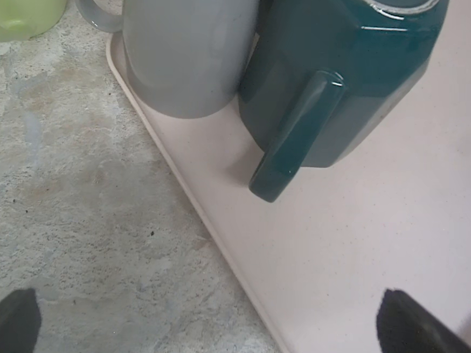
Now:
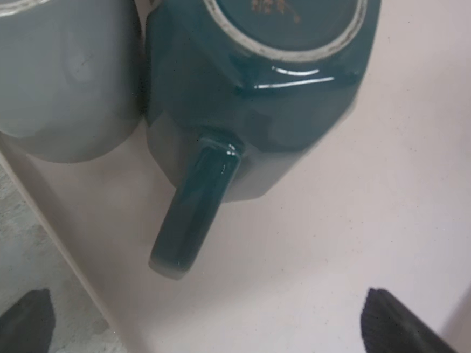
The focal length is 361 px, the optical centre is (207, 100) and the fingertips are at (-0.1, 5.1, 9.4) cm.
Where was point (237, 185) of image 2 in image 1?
[328, 128]
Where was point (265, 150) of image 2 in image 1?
[358, 93]
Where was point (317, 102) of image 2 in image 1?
[402, 51]
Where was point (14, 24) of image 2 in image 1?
out of view
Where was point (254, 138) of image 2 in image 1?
[353, 77]
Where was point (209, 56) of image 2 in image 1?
[337, 6]
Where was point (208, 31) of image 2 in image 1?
out of view
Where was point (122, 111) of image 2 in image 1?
[227, 86]
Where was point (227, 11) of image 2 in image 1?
out of view
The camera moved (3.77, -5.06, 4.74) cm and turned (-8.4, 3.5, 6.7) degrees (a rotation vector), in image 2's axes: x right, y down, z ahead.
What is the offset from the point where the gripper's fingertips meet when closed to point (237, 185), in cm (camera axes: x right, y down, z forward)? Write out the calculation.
Same point in image 1: (328, 128)
Lens distortion: small
With the camera's turn undone = (328, 128) rotated by (8.4, -3.5, -6.7) degrees = (303, 62)
Disparity in y = 62 − 185 = -123 px
Pixels from centre = 62 − 100 = -38 px
Depth = (focal length × move down − pixels from centre × move ahead) ÷ disparity = (361 × (-5.06) − (-38) × 4.74) ÷ (-123) = (-1826.66 − (-180.12)) ÷ (-123) = -1646.54 ÷ (-123) = 13.4 cm
Right of the camera ≈ 1.1 cm
Down from the camera ≈ 2.9 cm
Offset = (right, down, depth) − fingertips = (1.1, 2.9, 13.4) − (-0.1, 5.1, 9.4) = (1.2, -2.2, 4.0) cm
Is that point where the fingertips would close? no
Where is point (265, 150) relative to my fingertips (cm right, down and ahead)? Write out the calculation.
Same point in image 1: (358, 93)
Lens distortion: small
With the camera's turn undone = (358, 93) rotated by (8.4, -3.5, -6.7) degrees = (330, 24)
Disparity in y = 24 − 150 = -126 px
Pixels from centre = 24 − 100 = -76 px
Depth = (focal length × move down − pixels from centre × move ahead) ÷ disparity = (361 × (-5.06) − (-76) × 4.74) ÷ (-126) = (-1826.66 − (-360.24)) ÷ (-126) = -1466.42 ÷ (-126) = 11.6 cm
Right of the camera = (x − centre x) × depth ÷ focal length = (265 − 207) × 11.6 ÷ 361 = 1.9 cm
Down from the camera = (y − centre y) × depth ÷ focal length = (150 − 100) × 11.6 ÷ 361 = 1.6 cm
Offset = (right, down, depth) − fingertips = (1.9, 1.6, 11.6) − (-0.1, 5.1, 9.4) = (2.0, -3.5, 2.2) cm
Is that point where the fingertips would close? no
